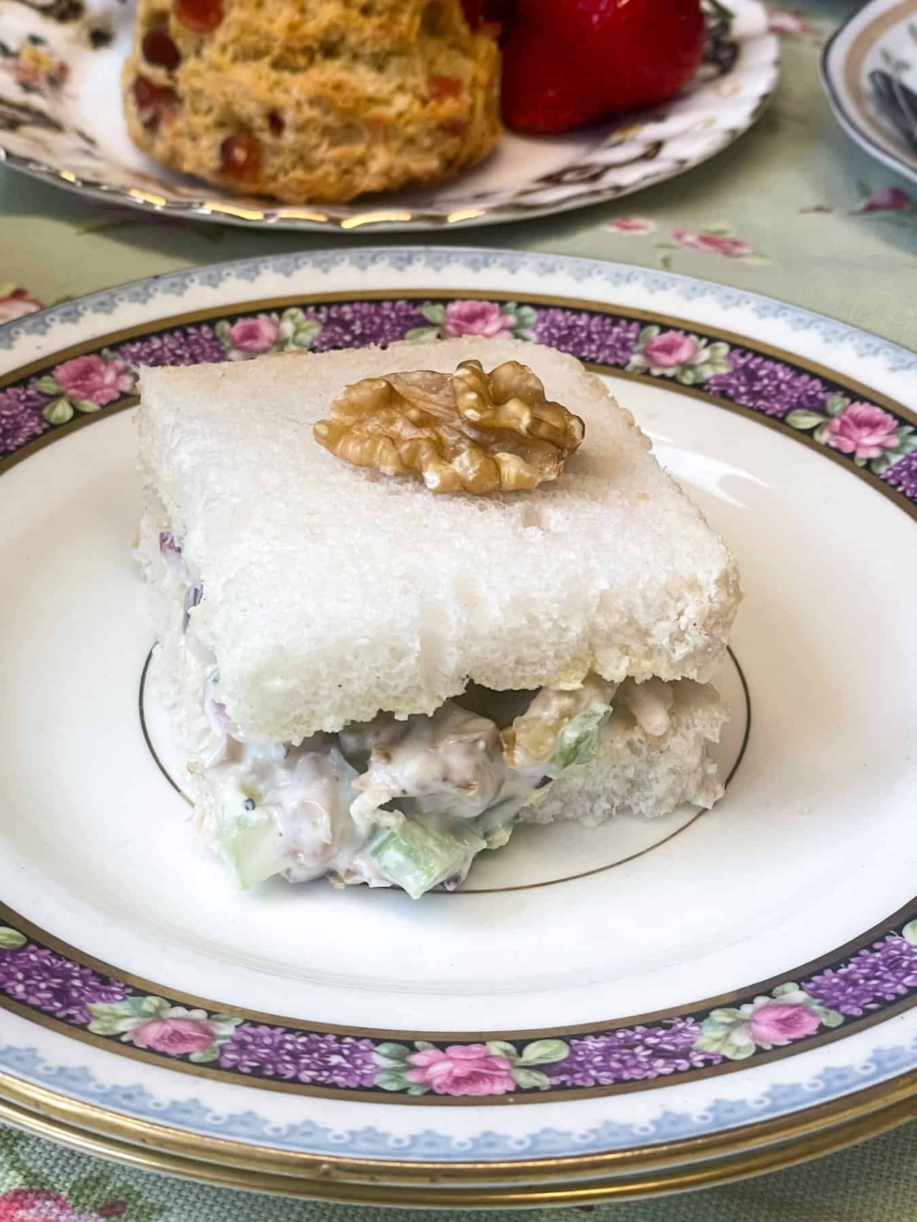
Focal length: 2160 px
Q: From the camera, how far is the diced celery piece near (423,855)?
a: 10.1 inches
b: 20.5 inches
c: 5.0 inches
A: a
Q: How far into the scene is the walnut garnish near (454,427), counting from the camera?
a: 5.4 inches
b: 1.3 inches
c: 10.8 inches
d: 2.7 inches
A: c
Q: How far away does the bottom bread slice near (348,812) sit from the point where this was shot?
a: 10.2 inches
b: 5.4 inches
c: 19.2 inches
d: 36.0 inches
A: a
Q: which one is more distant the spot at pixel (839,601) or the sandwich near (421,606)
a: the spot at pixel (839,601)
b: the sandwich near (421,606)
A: a
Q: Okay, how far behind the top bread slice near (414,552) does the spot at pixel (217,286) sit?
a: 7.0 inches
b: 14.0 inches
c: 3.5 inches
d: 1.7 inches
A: c
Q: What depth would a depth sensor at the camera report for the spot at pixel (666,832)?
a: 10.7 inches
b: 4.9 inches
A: a
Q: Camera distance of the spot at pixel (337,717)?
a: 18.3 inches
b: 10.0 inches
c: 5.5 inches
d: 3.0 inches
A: b
